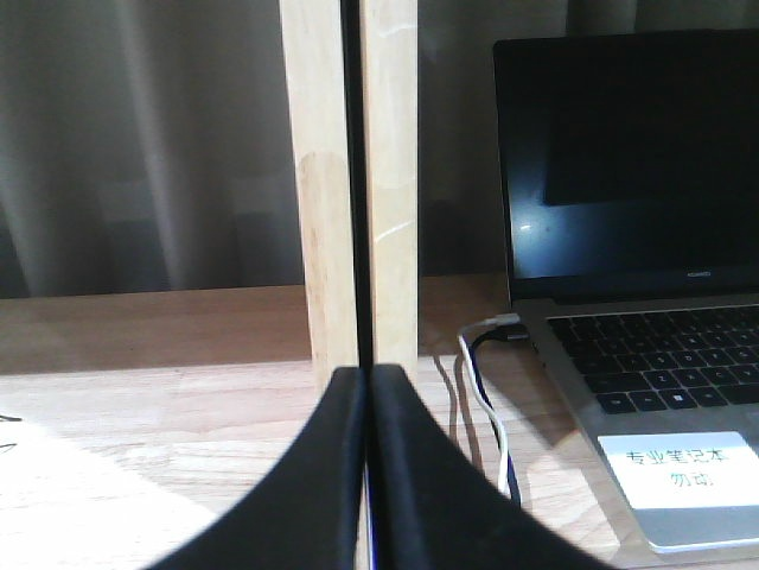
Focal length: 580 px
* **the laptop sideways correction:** right: 8.0 inches
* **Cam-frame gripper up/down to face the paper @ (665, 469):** down
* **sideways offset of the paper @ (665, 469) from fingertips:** right: 6.2 inches
